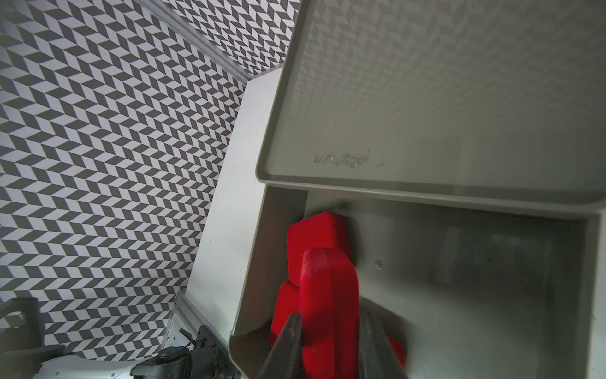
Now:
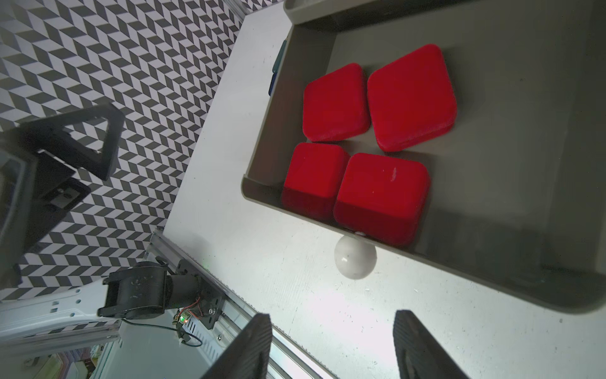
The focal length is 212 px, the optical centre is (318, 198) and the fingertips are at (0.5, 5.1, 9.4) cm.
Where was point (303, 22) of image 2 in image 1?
[275, 187]
